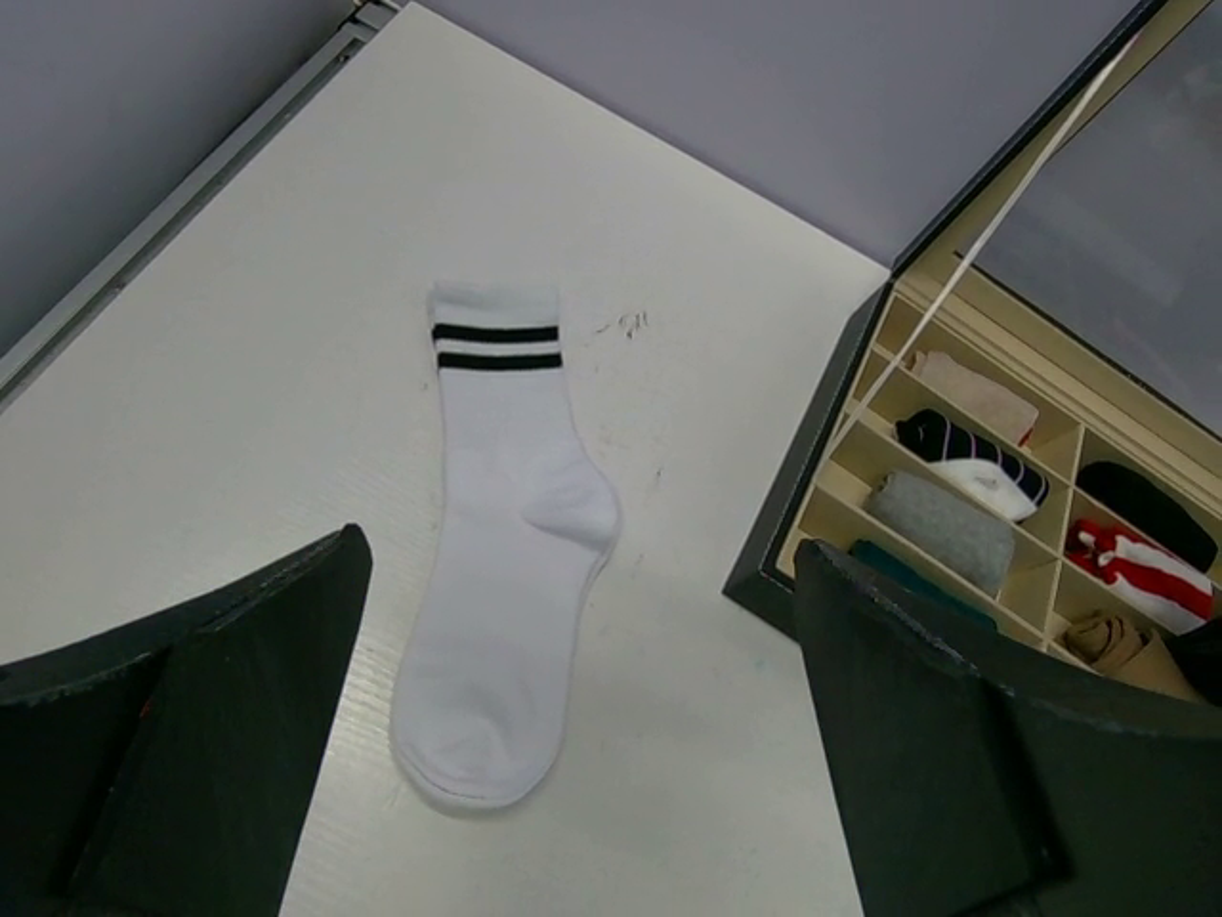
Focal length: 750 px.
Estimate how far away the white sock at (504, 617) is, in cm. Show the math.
Real span ≈ 28.5 cm
Opposite edges: (487, 807), (535, 292)
Span in pixels = √((535 - 487)² + (807 - 292)²) = 517 px
Depth = focal length × real span / span in pixels = 750 × 28.5 / 517 = 41.3 cm
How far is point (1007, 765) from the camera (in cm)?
6.9
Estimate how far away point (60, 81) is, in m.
0.354
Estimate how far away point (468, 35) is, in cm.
53.8
